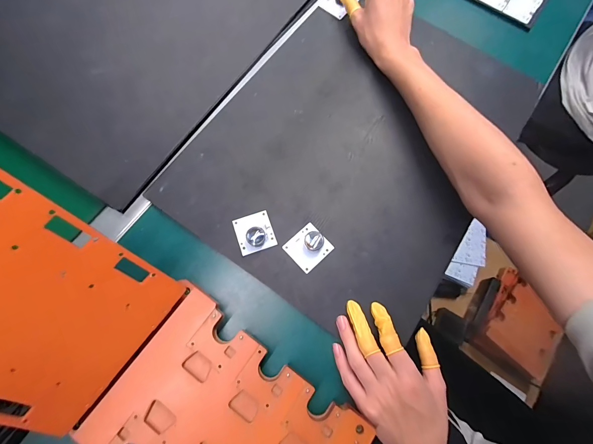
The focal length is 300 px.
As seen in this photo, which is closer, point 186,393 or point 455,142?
point 186,393

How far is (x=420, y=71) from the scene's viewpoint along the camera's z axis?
393mm

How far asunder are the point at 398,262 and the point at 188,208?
0.271m

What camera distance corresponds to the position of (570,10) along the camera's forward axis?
0.492m

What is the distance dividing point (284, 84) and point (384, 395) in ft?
1.344

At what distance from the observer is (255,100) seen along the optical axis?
16.95 inches

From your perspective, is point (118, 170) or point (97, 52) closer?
point (118, 170)

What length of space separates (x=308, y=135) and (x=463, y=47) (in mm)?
281

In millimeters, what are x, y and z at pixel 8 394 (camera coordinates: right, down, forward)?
(-225, 135, 237)

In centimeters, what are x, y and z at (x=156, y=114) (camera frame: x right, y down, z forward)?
(-19.1, -14.7, 41.2)

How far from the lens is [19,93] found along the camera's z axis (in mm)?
391

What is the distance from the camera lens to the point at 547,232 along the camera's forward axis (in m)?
0.278

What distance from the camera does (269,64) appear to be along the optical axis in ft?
1.442

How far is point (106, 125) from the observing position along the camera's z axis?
0.395 meters

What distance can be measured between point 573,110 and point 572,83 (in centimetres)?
5.9

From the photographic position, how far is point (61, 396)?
0.854 ft

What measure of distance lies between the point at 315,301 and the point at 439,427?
0.176 m

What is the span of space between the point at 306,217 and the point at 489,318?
0.734m

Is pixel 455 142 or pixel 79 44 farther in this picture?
pixel 79 44

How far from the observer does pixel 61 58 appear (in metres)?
0.418

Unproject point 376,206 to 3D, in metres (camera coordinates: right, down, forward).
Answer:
(0.103, -0.021, 0.392)
